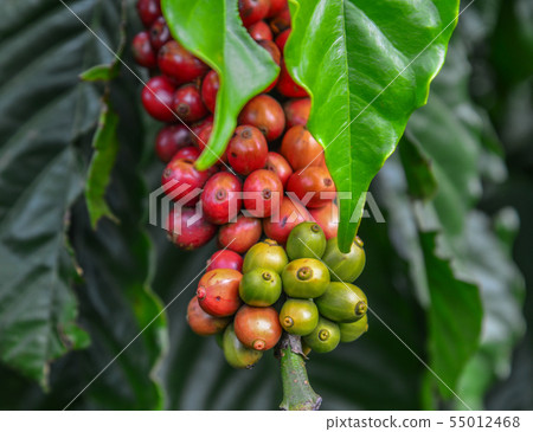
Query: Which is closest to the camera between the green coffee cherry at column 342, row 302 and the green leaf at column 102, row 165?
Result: the green coffee cherry
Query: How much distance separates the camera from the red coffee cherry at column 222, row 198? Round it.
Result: about 21 cm
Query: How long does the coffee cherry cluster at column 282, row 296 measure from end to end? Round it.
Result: about 4 cm
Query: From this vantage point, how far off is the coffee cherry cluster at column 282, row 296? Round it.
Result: about 20 cm
